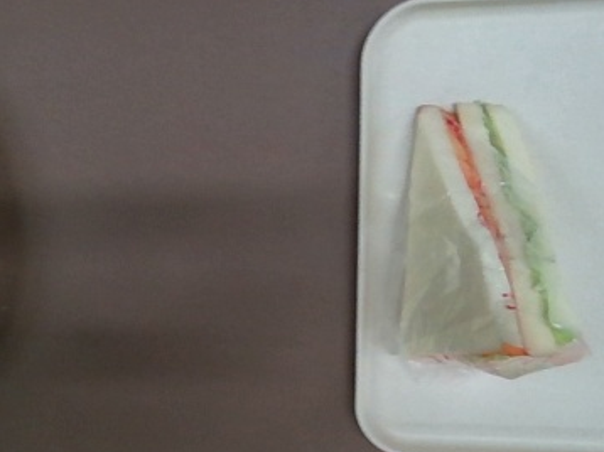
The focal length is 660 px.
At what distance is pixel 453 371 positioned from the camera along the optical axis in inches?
15.93

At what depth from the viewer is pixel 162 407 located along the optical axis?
1.375 ft

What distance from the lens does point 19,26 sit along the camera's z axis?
38.3cm

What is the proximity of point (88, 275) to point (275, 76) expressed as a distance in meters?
0.170

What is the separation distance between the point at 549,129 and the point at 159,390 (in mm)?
281

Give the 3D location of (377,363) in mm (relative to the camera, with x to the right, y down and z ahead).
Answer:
(45, 84, 405)

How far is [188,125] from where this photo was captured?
15.34 inches

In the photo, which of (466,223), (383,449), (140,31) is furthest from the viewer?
(383,449)

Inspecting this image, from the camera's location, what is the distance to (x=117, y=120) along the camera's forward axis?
1.281 ft

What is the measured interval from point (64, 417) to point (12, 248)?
0.121 m

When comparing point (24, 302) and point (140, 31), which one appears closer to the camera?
point (140, 31)

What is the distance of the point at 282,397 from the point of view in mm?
415

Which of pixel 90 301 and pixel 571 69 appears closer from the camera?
pixel 571 69

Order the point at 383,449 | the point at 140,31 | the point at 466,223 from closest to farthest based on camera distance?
the point at 466,223
the point at 140,31
the point at 383,449

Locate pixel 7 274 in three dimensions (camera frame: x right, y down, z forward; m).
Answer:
(-0.193, 0.031, 0.408)

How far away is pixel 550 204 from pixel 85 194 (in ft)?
0.898

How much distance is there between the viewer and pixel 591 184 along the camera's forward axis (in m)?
0.385

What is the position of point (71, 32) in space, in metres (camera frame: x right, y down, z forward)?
(-0.138, -0.116, 0.383)

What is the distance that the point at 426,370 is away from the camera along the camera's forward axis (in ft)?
1.329

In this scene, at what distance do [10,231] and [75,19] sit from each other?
13.9 cm

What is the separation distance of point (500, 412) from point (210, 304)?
18.8 centimetres

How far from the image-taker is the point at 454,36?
0.376 meters
